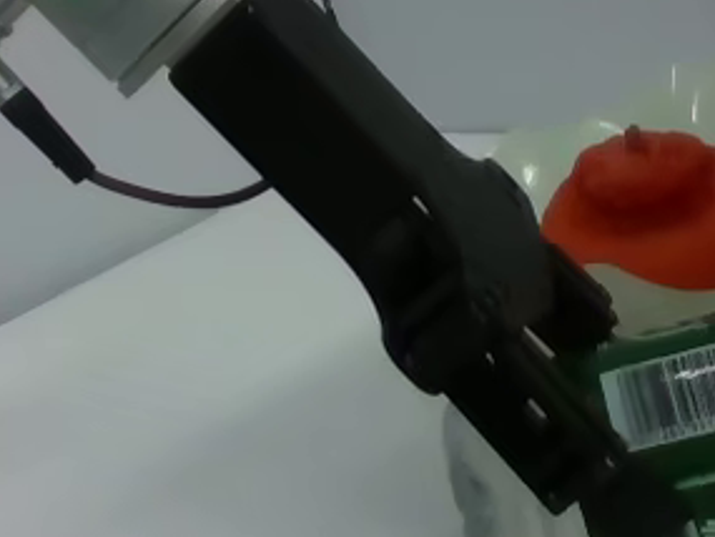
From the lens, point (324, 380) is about 594 millimetres away.
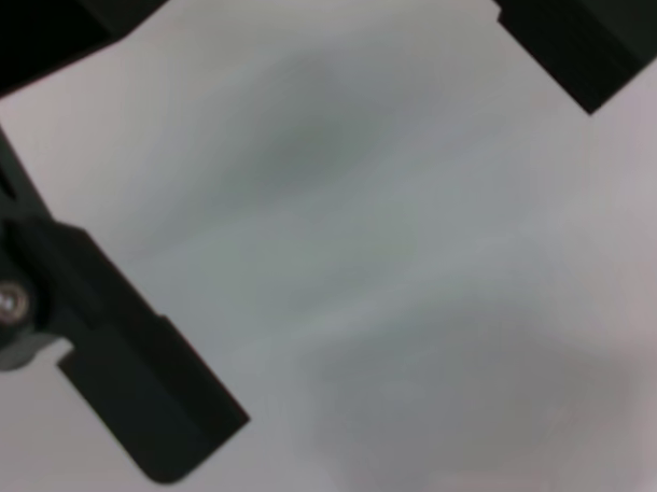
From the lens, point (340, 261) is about 205 millimetres away.
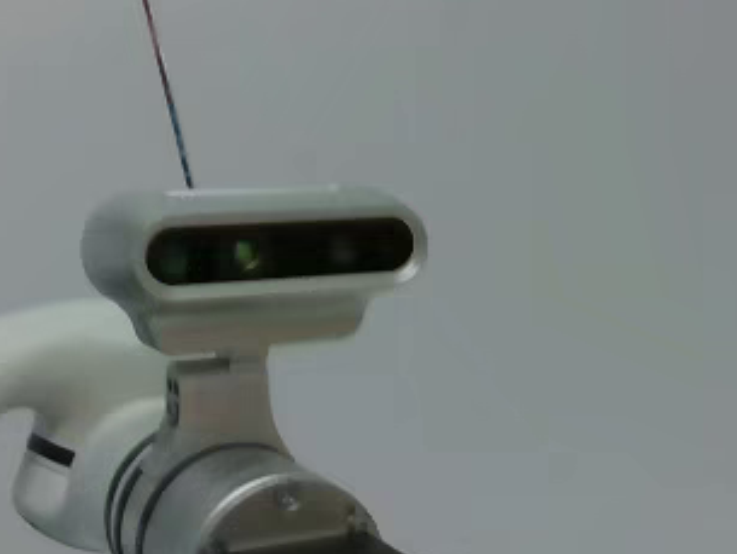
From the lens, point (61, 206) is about 831 millimetres away.
